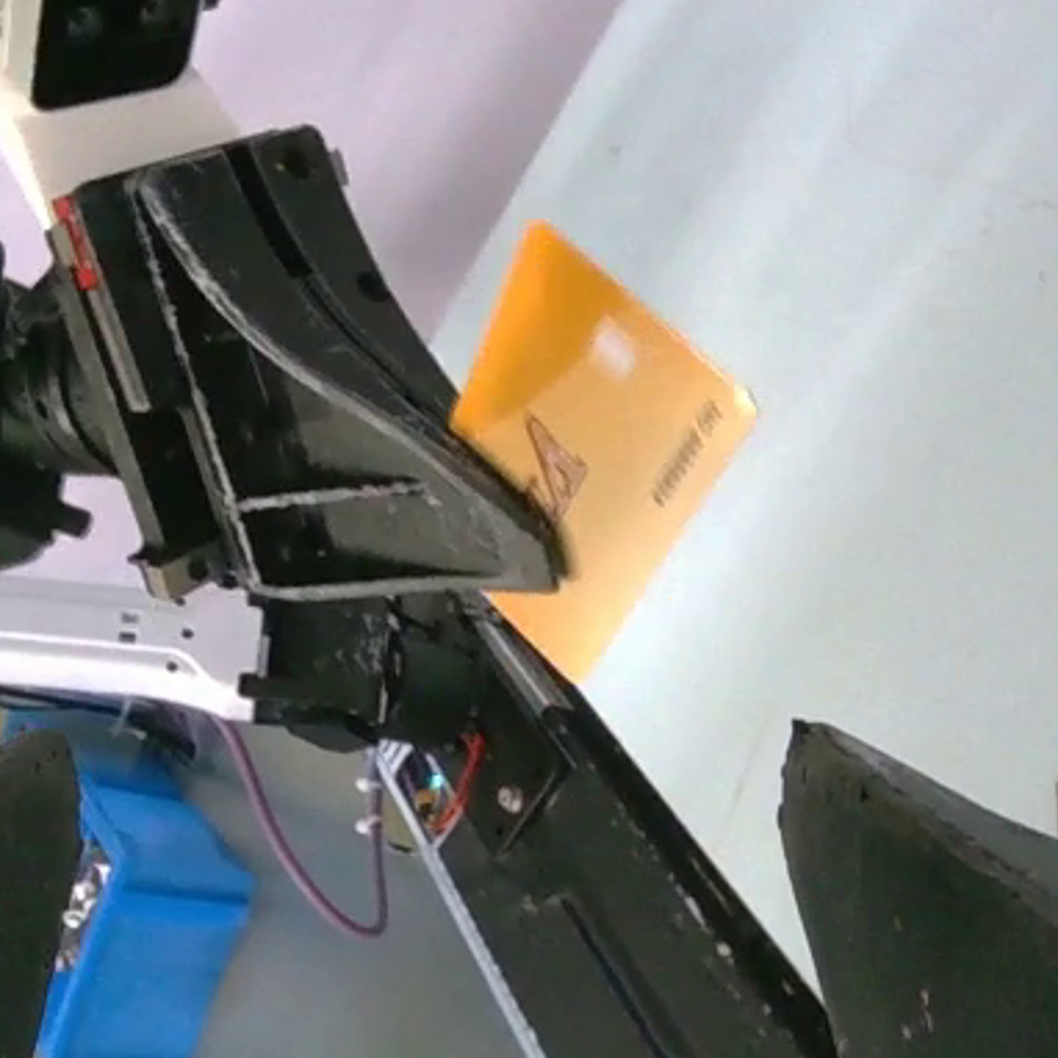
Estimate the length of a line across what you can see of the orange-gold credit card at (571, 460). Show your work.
Physical size ≈ 5.3 cm
Endpoints: (462, 388), (680, 531)
Size in pixels = √((680 − 462)² + (531 − 388)²) = 261 px
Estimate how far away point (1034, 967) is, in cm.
8.6
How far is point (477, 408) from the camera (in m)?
0.238
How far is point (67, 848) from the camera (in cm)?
14.3
